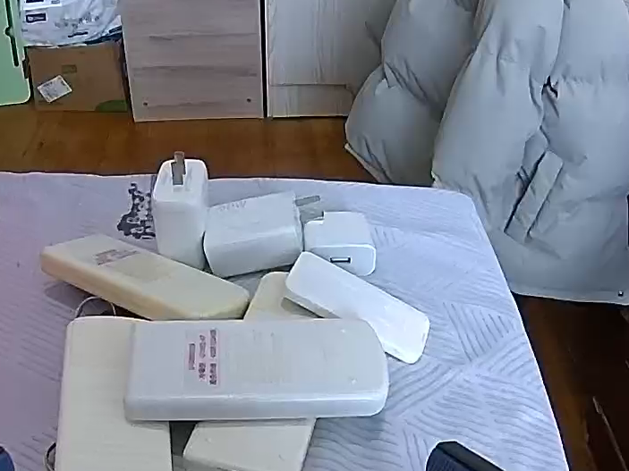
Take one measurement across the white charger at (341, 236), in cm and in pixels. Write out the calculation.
Actual size ~ 4.5 cm
Endpoints: (311, 221), (376, 254)
Size in the image = sqrt((376 - 311)**2 + (254 - 221)**2) = 73 px
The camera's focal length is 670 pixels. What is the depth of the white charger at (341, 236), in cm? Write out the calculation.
Depth = focal length * actual size / size in the image = 670 * 4.5 / 73 = 41.3 cm
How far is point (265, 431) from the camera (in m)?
0.30
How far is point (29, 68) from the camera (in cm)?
242.1
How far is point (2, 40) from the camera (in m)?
2.37
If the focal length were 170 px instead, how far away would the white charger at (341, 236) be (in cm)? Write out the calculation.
Depth = focal length * actual size / size in the image = 170 * 4.5 / 73 = 10.5 cm
